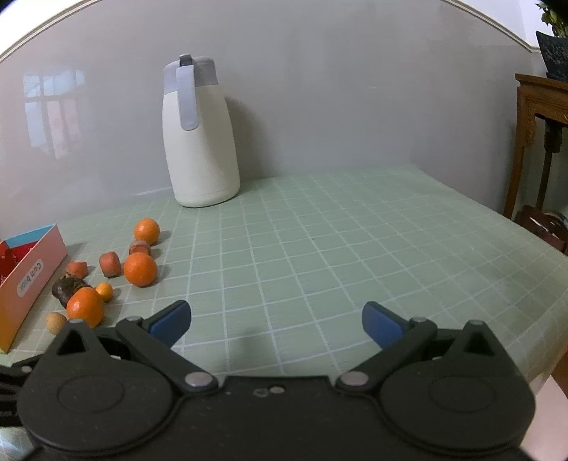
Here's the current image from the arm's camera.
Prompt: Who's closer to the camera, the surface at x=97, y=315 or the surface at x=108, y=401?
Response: the surface at x=108, y=401

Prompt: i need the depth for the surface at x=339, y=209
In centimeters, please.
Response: 40 cm

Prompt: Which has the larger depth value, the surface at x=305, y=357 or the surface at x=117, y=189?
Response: the surface at x=117, y=189

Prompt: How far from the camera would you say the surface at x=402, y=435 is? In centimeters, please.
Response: 4 cm

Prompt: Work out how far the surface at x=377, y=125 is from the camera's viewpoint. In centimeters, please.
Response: 55 cm

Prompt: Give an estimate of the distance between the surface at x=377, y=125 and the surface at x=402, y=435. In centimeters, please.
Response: 64 cm

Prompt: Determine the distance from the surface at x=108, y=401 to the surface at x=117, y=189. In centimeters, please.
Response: 60 cm

